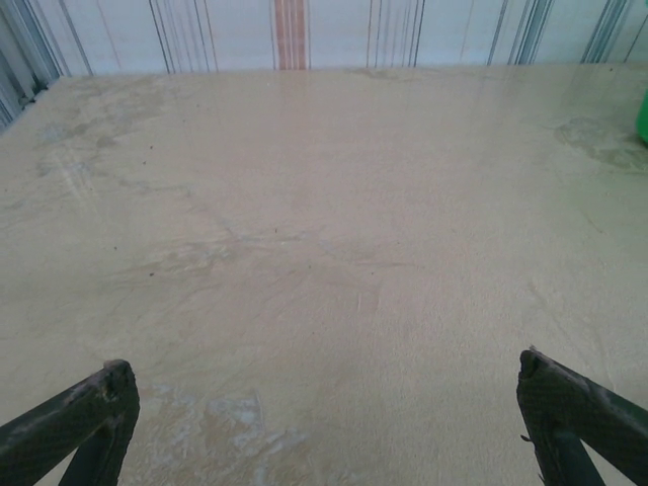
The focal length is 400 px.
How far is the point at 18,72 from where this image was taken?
1.353 feet

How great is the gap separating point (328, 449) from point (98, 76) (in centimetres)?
42.3

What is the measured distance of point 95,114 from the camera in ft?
1.132

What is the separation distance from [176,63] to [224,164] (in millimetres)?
227

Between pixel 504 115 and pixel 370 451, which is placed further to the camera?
pixel 504 115

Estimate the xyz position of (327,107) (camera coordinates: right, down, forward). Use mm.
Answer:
(7, -118, 350)

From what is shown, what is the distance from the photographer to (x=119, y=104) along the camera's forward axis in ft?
1.172

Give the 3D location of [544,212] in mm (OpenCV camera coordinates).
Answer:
(142, -18, 249)

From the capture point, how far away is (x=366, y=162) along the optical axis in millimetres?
288

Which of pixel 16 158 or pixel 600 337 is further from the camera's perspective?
pixel 16 158

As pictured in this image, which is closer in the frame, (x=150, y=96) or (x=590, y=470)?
(x=590, y=470)

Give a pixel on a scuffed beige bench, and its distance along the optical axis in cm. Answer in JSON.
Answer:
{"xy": [324, 203], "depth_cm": 25.6}

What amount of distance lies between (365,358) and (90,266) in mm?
159

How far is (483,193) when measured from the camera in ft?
0.859

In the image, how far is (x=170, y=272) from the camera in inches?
8.47

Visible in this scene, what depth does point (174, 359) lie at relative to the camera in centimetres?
17.9

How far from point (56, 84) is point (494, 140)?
41.7cm

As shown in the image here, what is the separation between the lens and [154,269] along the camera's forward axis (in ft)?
0.712
